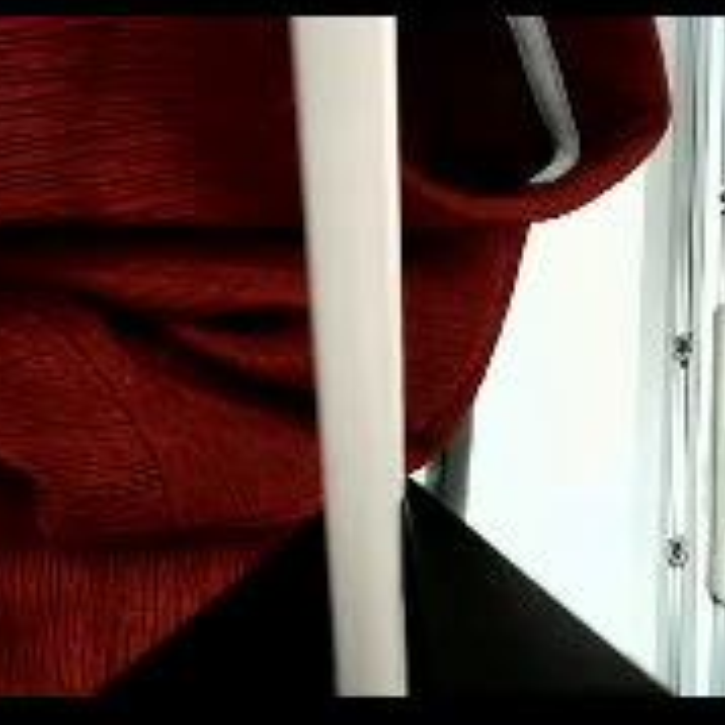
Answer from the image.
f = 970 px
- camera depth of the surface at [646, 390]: 33 cm.
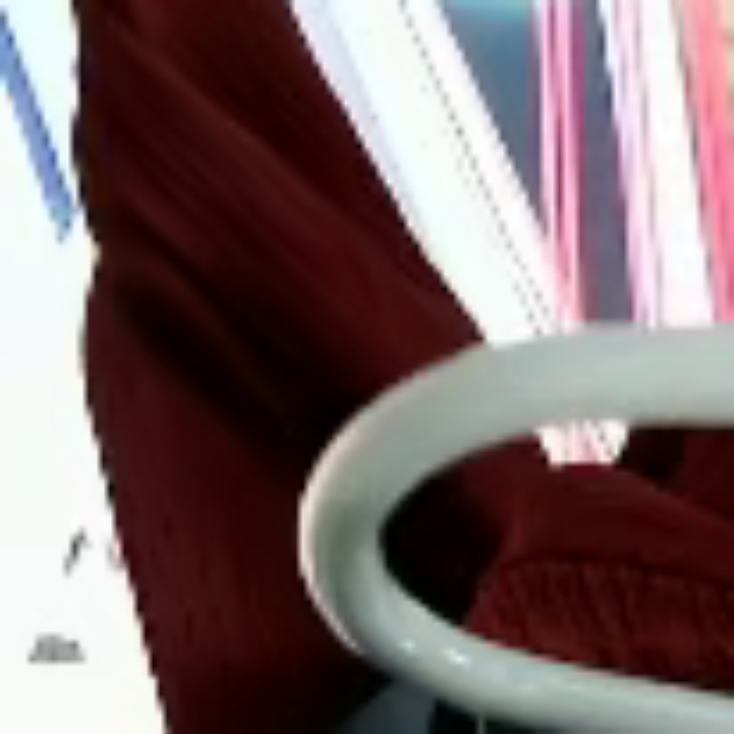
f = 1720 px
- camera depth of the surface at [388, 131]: 35 cm.
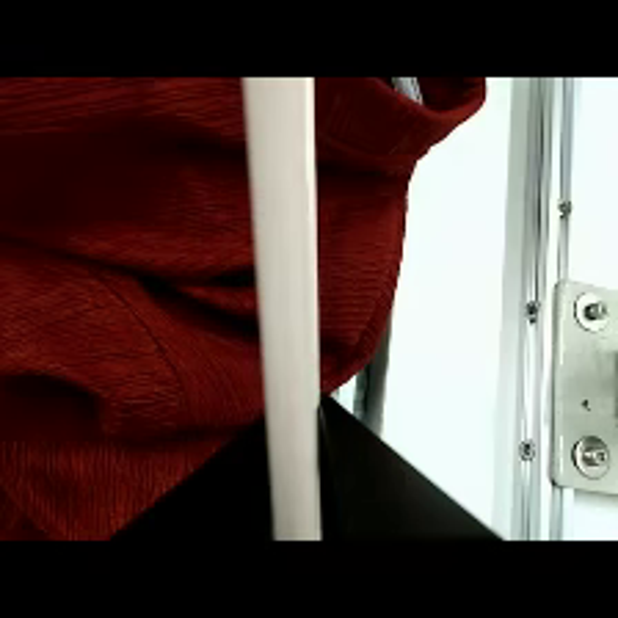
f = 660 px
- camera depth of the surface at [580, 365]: 32 cm.
